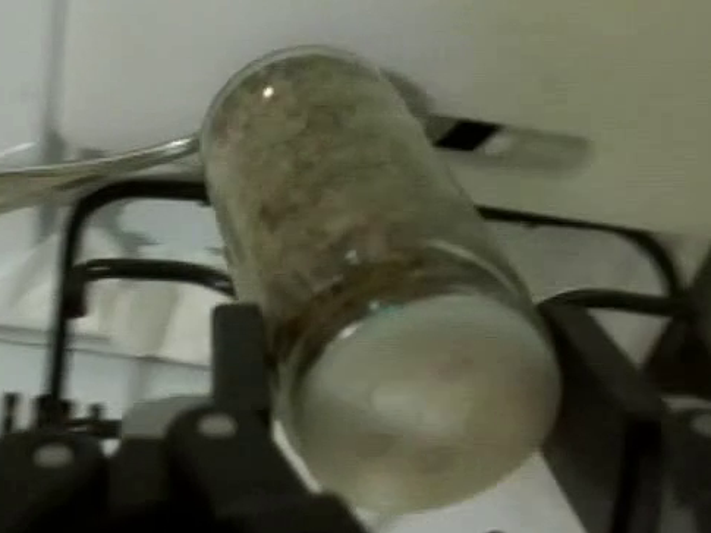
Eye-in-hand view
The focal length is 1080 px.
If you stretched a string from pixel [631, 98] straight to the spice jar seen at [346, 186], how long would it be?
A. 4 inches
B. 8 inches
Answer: B
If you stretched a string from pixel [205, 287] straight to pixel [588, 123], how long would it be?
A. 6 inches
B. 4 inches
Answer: A
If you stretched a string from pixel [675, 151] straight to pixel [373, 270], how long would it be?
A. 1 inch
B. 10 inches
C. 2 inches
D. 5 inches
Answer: B
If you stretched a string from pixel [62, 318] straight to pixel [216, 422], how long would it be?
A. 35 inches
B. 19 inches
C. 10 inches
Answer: C
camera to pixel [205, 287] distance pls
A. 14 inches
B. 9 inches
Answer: A
